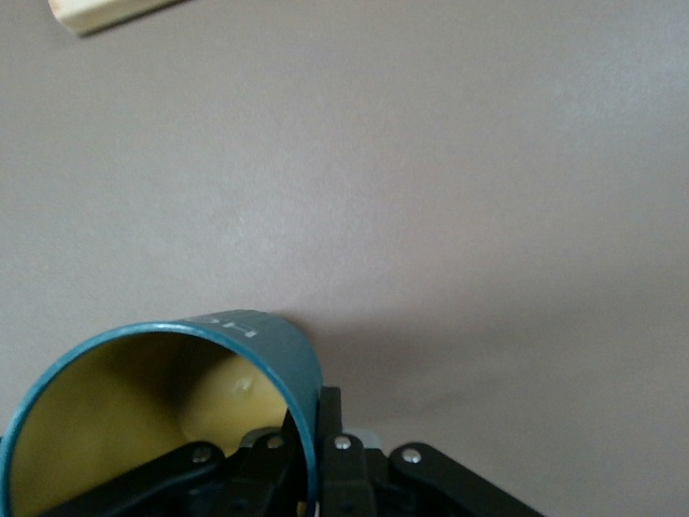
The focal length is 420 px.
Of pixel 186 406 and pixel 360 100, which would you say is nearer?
pixel 186 406

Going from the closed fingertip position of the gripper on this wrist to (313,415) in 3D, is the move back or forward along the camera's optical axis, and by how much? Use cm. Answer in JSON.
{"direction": "back", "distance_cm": 2.9}

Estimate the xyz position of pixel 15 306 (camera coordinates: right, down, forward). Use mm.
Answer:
(-190, 27, 237)

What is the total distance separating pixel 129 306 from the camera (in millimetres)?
234

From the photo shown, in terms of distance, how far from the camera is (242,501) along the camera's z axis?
0.09 metres

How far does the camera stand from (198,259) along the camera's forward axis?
0.23 meters

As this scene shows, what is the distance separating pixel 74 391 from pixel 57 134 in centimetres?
17.7

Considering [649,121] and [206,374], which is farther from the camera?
[649,121]

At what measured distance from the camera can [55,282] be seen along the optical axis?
236 mm

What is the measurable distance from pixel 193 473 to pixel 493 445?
0.572 feet

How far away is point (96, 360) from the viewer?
5.34 inches

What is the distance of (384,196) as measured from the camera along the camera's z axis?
9.07 inches

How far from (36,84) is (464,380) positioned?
11.72 inches

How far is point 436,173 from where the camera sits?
230 mm

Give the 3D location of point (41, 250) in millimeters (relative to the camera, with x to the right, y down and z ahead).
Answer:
(-176, -6, 238)

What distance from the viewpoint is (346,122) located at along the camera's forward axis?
0.23m

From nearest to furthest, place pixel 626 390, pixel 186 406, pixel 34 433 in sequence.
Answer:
pixel 34 433 < pixel 186 406 < pixel 626 390

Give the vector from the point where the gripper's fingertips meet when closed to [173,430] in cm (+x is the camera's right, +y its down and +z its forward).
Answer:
(-6.8, 1.8, 2.5)

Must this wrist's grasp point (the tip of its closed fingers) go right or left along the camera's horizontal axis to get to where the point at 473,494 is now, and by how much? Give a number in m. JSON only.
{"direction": "right", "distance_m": 0.040}

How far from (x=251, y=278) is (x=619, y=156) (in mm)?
213

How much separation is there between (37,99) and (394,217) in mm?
219

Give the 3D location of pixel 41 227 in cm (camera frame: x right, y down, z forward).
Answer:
(-17.6, -1.9, 23.8)

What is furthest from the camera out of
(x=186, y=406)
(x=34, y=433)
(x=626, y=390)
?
(x=626, y=390)

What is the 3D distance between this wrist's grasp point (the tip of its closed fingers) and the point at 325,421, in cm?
3.3

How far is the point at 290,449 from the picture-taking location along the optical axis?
4.56 inches

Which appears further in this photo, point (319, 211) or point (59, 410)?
point (319, 211)

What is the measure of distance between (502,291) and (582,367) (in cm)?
5.9
